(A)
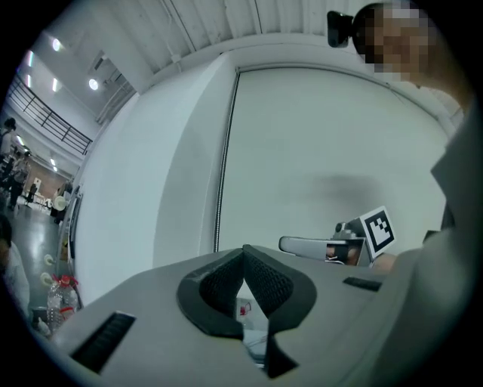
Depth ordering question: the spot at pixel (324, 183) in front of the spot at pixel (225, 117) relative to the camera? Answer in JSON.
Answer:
{"result": true}
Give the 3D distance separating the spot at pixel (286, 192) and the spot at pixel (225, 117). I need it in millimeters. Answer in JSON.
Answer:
{"result_mm": 471}
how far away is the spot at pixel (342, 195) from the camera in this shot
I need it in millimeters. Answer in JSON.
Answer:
{"result_mm": 297}
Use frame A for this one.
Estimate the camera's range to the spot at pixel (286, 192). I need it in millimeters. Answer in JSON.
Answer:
{"result_mm": 346}
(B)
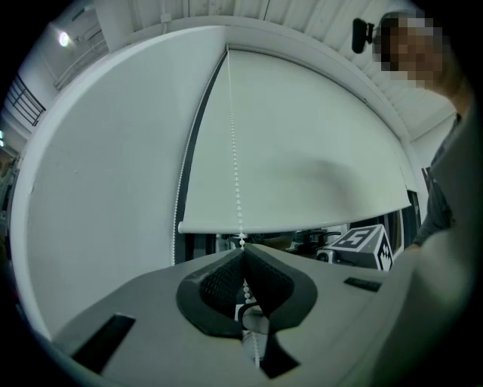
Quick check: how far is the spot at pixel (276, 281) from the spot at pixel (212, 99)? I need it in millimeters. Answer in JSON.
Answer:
{"result_mm": 464}
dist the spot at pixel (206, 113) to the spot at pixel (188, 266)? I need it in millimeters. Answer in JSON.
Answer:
{"result_mm": 369}
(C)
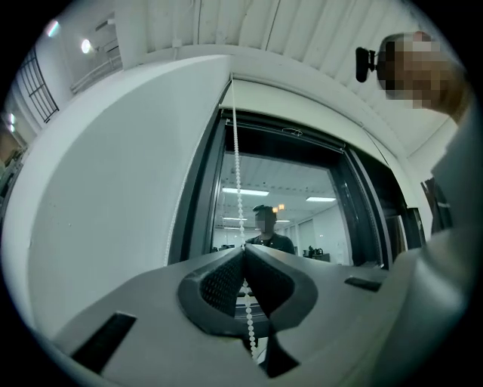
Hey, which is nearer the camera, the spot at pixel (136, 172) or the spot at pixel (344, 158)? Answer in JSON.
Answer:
{"result": "spot at pixel (136, 172)"}
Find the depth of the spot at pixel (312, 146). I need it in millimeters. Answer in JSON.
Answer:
{"result_mm": 570}
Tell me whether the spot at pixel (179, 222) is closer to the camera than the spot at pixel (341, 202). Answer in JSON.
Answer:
{"result": true}
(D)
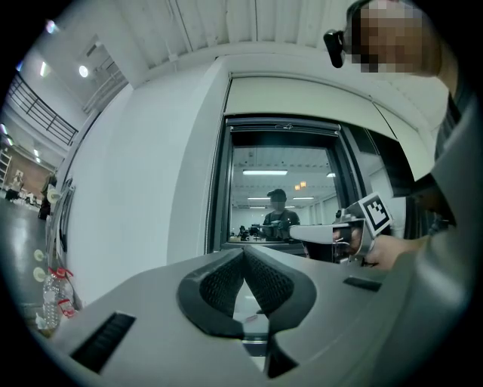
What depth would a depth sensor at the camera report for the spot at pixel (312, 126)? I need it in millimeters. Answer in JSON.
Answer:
{"result_mm": 625}
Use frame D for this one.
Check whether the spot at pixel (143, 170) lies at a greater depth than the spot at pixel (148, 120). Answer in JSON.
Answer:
{"result": false}
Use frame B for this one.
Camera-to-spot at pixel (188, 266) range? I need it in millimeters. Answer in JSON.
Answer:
{"result_mm": 62}
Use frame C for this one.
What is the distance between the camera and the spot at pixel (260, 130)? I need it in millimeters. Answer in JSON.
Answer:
{"result_mm": 516}
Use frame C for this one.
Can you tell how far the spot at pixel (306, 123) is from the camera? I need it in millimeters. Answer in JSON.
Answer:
{"result_mm": 523}
